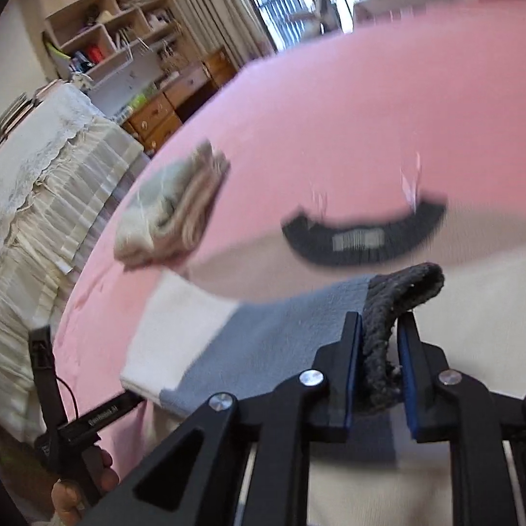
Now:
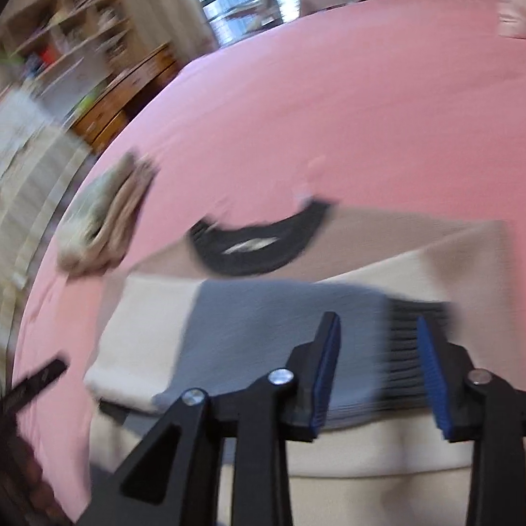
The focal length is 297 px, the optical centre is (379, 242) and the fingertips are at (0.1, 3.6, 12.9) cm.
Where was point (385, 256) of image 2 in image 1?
[501, 252]
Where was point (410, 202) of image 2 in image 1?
[515, 204]
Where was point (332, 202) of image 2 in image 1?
[441, 198]
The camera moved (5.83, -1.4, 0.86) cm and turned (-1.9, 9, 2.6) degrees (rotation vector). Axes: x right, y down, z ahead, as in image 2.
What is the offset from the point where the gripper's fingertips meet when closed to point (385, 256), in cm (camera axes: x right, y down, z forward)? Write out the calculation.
Same point in image 1: (501, 252)
Lens distortion: too large to triangulate
Estimated depth ≈ 23.4 cm
Right of the camera = (x − centre x) × depth ÷ focal length = (385 − 379) × 23.4 ÷ 297 = 0.5 cm
Down from the camera = (y − centre y) × depth ÷ focal length = (256 − 242) × 23.4 ÷ 297 = 1.1 cm
From the fingertips = (right, down, depth) − fingertips = (0.5, 1.1, 23.4) − (0.1, 3.6, 12.9) = (0.4, -2.5, 10.5) cm
If I closed now, would that point be between the fingertips? no
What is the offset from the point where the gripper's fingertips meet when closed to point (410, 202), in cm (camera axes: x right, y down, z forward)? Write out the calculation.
Same point in image 1: (515, 204)
Lens distortion: too large to triangulate
Estimated depth ≈ 27.0 cm
Right of the camera = (x − centre x) × depth ÷ focal length = (410 − 379) × 27.0 ÷ 297 = 2.8 cm
Down from the camera = (y − centre y) × depth ÷ focal length = (202 − 242) × 27.0 ÷ 297 = -3.6 cm
From the fingertips = (right, down, depth) − fingertips = (2.8, -3.6, 27.0) − (0.1, 3.6, 12.9) = (2.7, -7.2, 14.1) cm
If I closed now, would that point be between the fingertips? no
